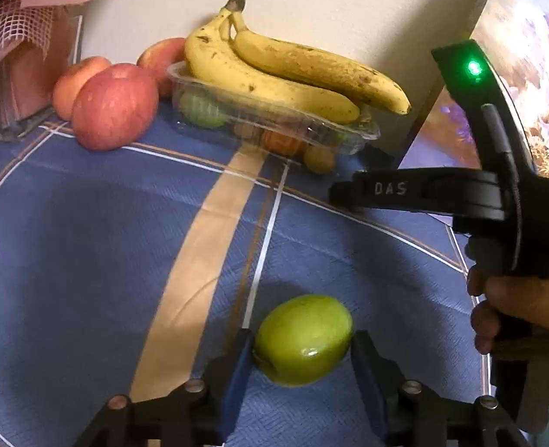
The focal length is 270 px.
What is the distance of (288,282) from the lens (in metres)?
0.15

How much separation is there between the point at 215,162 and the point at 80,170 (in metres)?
0.11

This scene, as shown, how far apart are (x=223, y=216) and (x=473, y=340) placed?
0.22m

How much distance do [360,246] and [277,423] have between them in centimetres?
13.3

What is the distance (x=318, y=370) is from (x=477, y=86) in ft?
0.50

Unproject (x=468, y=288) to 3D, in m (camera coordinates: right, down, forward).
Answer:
(0.108, 0.033, 0.117)

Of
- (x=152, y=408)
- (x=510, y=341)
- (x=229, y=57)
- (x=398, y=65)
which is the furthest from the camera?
(x=398, y=65)

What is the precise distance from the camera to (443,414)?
0.164ft

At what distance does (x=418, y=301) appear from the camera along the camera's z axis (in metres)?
0.17

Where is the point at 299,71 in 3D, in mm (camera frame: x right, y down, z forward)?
(19, -139, 213)

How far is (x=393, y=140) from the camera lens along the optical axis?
1.038 ft

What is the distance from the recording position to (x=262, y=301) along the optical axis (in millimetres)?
139

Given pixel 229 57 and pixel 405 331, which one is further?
pixel 229 57

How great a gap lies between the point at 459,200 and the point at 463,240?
0.749 ft

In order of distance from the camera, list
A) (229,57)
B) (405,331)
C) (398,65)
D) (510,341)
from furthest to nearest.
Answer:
(398,65), (229,57), (405,331), (510,341)

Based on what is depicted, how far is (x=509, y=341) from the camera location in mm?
87

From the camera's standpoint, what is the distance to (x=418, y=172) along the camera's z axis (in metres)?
0.10

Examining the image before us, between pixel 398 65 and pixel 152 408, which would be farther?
pixel 398 65

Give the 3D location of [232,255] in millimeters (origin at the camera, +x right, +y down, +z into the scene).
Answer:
(-25, 18, 153)

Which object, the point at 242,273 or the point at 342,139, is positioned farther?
the point at 342,139

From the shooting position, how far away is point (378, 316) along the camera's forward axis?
0.499 feet

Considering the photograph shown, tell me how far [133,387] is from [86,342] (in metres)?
0.03

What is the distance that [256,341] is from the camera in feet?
0.35
